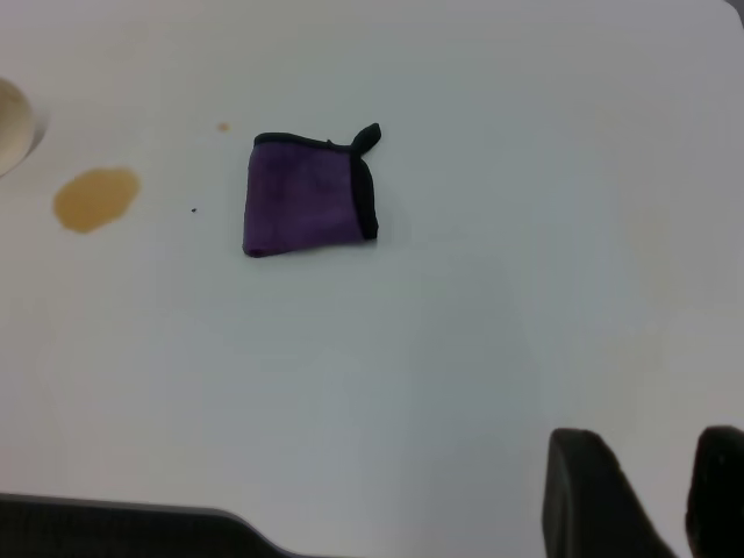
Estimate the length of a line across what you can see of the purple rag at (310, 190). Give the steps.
Real size ~ 10.3 cm
Opposite edges: (247, 196), (372, 186)
Size in pixels = sqrt((372 - 247)**2 + (196 - 186)**2) = 125 px
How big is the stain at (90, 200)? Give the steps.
Real size ~ 7.2 cm
Opposite edges: (56, 217), (138, 177)
Size in pixels = sqrt((138 - 56)**2 + (217 - 177)**2) = 91 px
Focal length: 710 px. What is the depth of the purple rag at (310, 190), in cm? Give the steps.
Distance = focal length * real size / size in pixels = 710 * 10.3 / 125 = 58.5 cm
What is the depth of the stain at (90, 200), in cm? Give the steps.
Distance = focal length * real size / size in pixels = 710 * 7.2 / 91 = 56.2 cm
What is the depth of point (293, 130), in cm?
63.0
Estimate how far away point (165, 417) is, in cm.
49.3
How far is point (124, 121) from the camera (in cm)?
63.5
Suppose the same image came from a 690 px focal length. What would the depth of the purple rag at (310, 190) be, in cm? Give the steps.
Distance = focal length * real size / size in pixels = 690 * 10.3 / 125 = 56.9 cm
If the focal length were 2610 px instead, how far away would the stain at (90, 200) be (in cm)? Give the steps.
Distance = focal length * real size / size in pixels = 2610 * 7.2 / 91 = 206.5 cm
